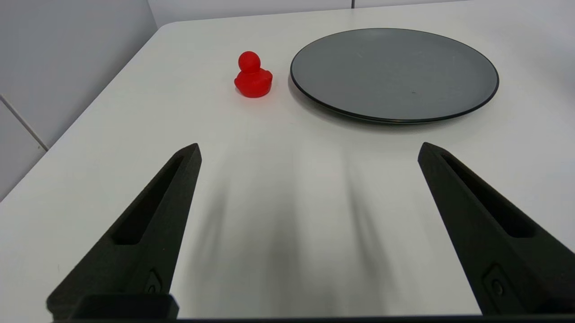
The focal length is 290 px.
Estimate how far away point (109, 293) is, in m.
0.061
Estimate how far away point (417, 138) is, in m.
0.272
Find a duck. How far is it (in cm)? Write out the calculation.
Location: (253, 76)
Edge pixels: (250, 97), (258, 55)
Size in the image = √((258 - 250)² + (97 - 55)²) = 43 px
Physical size ≈ 4.9 cm
Depth = focal length · physical size / size in the image = 290 · 4.9 / 43 = 33.0 cm
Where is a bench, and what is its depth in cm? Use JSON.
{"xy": [134, 134], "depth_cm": 30.8}
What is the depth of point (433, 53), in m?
0.369
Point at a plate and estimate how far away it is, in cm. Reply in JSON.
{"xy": [395, 73], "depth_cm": 34.8}
